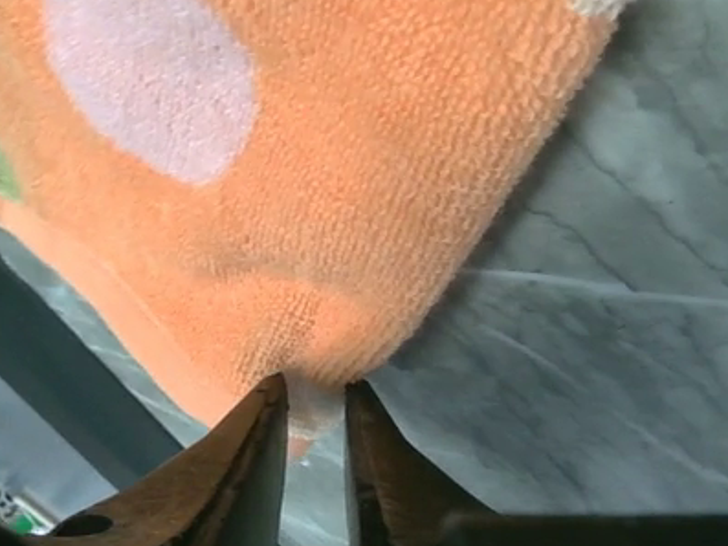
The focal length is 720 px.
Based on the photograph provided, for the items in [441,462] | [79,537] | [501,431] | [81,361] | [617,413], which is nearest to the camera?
[79,537]

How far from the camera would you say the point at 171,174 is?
0.13 metres

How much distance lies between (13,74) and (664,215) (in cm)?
12.0

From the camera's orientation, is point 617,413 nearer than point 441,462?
Yes

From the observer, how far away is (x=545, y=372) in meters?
0.12

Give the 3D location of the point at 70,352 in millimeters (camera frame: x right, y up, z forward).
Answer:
(-107, -29, 258)

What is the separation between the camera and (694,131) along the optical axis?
3.19 inches

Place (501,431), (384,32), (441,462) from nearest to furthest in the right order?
(384,32), (501,431), (441,462)

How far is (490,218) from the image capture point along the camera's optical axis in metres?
0.10

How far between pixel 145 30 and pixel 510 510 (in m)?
0.12

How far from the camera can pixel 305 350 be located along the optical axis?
0.455ft

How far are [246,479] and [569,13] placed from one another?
0.217 ft

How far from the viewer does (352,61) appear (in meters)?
0.10

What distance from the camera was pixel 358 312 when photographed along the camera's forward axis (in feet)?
0.41

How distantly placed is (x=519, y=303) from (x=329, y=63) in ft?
0.15

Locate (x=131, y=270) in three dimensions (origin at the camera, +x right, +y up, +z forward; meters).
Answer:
(-0.053, 0.001, 0.162)

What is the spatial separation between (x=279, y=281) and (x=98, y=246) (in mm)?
57

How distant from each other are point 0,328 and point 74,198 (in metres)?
0.15

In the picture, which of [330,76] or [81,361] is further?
[81,361]

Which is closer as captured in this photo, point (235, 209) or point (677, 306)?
point (677, 306)

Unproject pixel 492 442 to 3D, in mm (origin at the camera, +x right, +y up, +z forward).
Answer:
(26, -34, 145)

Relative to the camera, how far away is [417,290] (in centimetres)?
11.4

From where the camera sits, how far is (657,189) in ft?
0.29
